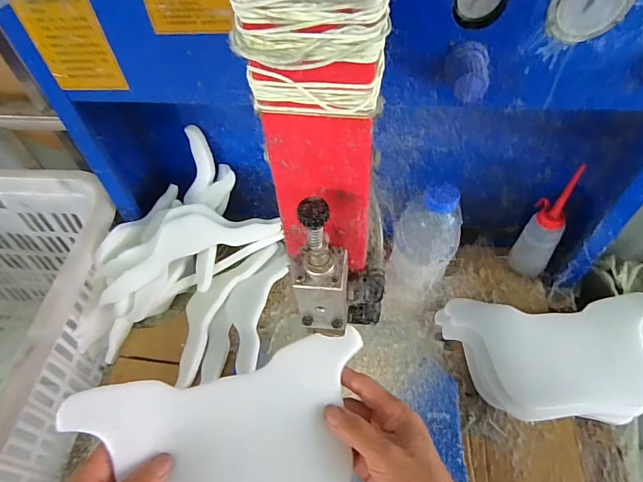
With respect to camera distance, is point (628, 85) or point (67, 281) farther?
point (67, 281)

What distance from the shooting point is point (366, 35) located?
0.587ft

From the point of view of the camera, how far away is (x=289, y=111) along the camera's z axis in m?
0.21

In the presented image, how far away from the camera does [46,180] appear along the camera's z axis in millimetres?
639

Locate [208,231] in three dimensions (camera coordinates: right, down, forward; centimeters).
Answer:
(-16.9, -1.3, 61.3)

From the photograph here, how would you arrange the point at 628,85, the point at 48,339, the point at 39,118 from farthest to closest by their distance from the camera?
the point at 39,118
the point at 48,339
the point at 628,85

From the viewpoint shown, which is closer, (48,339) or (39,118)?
(48,339)

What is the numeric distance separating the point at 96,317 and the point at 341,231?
0.47 metres

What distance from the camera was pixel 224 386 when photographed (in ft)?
1.19

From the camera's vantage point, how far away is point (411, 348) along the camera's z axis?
0.57 metres

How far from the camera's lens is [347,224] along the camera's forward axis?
10.95 inches

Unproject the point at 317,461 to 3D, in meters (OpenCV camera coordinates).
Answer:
(-0.004, 0.187, 0.349)

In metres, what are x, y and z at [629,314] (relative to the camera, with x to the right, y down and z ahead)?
(0.396, 0.096, 0.559)

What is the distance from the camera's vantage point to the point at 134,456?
1.078 ft

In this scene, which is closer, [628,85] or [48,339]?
[628,85]

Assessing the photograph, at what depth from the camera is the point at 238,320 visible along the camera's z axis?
586 mm

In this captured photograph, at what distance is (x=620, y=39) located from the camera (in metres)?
0.36

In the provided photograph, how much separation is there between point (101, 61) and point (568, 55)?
434mm

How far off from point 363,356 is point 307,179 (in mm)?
377

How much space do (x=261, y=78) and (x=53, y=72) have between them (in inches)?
13.92

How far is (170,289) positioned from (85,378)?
0.20m

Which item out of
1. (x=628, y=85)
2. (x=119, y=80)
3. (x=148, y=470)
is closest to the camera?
(x=148, y=470)

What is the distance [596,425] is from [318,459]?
378 millimetres
